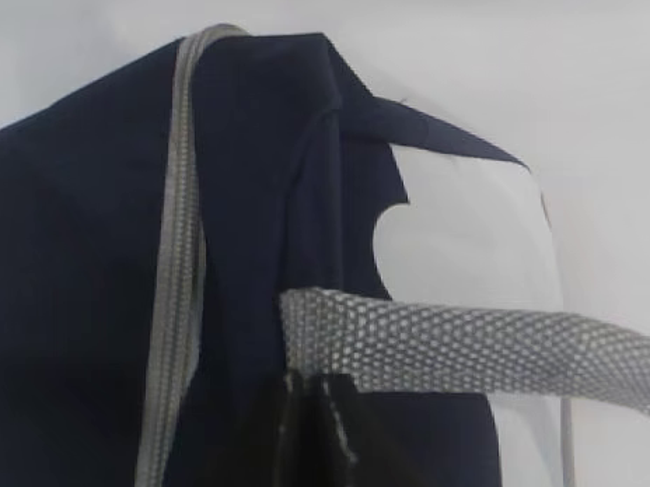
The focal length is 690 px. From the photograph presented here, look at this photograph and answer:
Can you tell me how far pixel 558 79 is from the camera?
332 millimetres

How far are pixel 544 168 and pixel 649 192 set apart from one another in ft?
0.147

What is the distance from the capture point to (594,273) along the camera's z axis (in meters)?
0.313

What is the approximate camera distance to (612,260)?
311mm

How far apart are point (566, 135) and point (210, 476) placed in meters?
0.279

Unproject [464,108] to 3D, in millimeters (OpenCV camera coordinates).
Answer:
(69, -67, 346)

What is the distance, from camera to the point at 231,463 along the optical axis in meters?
0.091

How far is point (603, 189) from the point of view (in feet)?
1.040

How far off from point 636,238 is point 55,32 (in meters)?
0.369

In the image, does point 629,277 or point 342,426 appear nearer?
point 342,426

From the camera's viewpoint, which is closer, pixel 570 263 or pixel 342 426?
pixel 342 426

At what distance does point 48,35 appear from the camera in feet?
1.478

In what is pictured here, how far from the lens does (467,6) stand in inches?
13.93

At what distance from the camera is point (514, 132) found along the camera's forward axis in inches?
13.20

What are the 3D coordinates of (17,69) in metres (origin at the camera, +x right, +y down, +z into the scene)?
(-0.206, -0.117, 0.456)

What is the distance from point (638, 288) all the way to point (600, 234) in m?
0.028

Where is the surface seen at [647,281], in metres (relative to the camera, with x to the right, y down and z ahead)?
(0.138, 0.017, 0.305)

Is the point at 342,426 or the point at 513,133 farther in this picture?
the point at 513,133

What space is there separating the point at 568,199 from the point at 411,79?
100 millimetres

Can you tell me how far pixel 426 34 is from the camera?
1.179ft

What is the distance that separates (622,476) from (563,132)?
15.3cm
